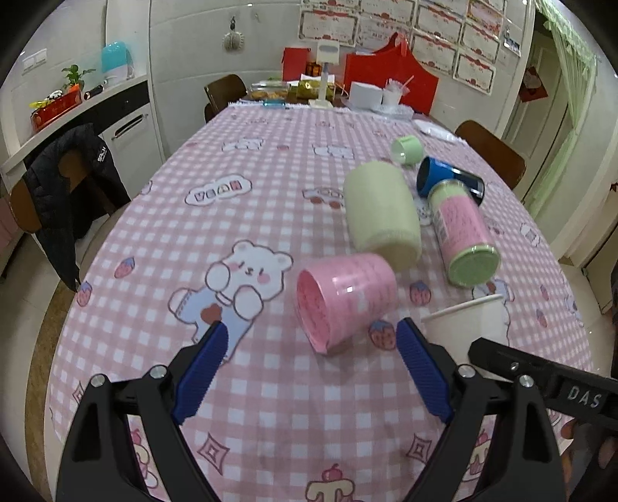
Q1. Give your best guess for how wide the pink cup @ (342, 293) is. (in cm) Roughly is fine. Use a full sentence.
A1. A gripper closing on the pink cup @ (342, 293) needs an opening of about 6 centimeters.

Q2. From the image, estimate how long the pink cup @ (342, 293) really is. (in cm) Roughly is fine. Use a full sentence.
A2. End to end, the pink cup @ (342, 293) spans about 9 centimeters.

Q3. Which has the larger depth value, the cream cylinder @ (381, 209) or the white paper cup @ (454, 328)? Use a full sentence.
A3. In terms of distance to the camera, between the cream cylinder @ (381, 209) and the white paper cup @ (454, 328) the larger belongs to the cream cylinder.

